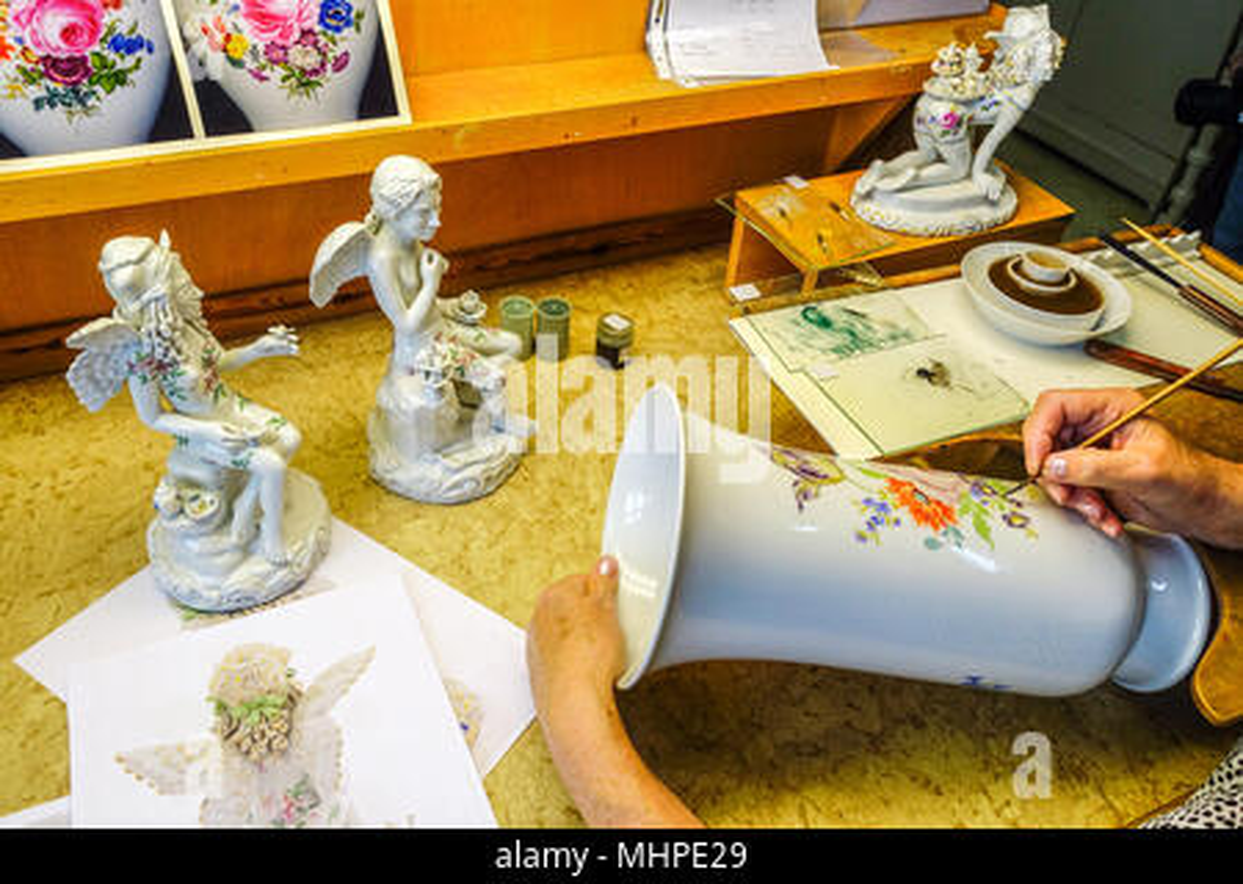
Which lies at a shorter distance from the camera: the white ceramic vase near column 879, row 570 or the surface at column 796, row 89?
the white ceramic vase near column 879, row 570
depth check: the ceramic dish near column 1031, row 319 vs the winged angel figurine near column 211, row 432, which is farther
the ceramic dish
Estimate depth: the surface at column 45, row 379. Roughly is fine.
about 99 cm
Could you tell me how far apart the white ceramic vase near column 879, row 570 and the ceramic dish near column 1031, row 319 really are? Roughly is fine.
about 37 cm
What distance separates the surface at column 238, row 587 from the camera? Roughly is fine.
about 79 cm
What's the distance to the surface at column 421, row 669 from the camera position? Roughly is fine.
about 77 cm
